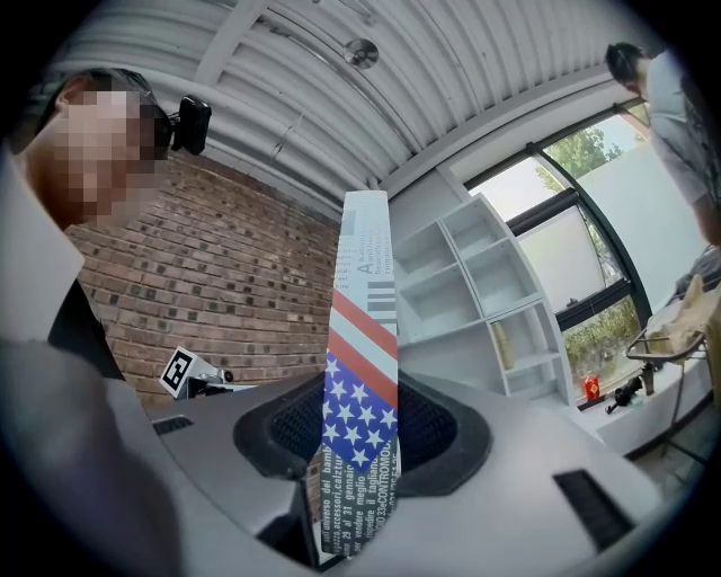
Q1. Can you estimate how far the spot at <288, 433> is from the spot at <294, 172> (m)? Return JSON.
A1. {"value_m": 1.506}

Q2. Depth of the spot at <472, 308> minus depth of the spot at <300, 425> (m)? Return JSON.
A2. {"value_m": 0.876}

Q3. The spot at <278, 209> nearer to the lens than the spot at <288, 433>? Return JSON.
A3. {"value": false}

